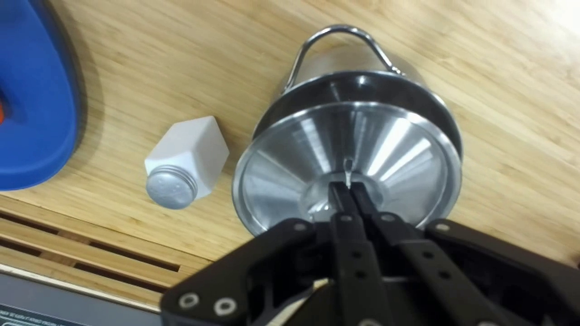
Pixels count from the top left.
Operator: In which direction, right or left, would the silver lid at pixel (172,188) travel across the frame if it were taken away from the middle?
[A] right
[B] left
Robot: B
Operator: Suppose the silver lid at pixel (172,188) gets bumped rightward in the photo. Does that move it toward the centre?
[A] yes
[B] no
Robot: A
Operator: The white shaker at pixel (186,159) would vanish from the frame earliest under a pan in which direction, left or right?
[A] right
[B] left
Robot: A
